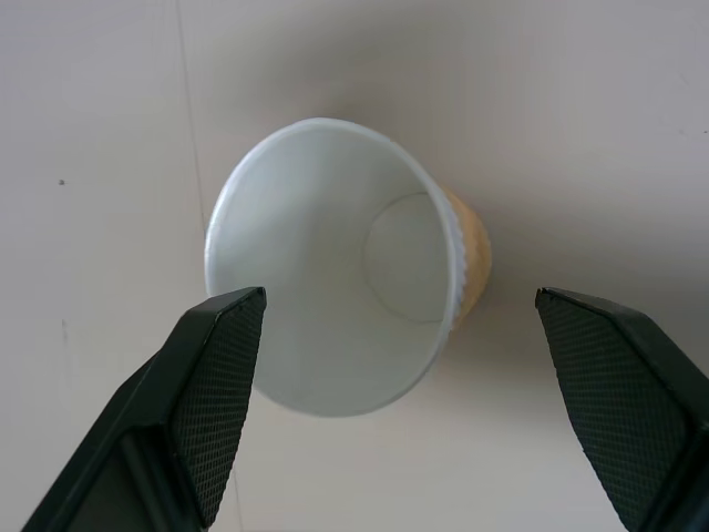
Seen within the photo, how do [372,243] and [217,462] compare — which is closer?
[217,462]

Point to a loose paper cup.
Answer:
(338, 267)

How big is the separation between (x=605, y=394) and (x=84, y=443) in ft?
0.269

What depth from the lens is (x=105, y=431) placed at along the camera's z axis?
0.057 m

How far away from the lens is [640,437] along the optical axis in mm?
68

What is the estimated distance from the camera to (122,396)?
2.42 inches

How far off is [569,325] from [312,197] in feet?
0.296

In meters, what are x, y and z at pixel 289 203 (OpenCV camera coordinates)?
(-0.022, -0.021, 0.143)

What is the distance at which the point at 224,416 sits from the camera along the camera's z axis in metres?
0.075

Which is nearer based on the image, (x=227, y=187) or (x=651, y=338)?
(x=651, y=338)

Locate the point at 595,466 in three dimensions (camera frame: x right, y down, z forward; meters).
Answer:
(0.044, 0.037, 0.080)

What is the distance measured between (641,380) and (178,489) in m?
0.071

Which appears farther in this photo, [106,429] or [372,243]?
[372,243]

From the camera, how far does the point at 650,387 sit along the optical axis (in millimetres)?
65

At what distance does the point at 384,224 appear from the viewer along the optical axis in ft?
0.633

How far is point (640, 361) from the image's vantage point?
0.067 meters

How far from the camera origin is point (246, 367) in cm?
9.0

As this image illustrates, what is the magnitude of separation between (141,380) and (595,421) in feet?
0.256
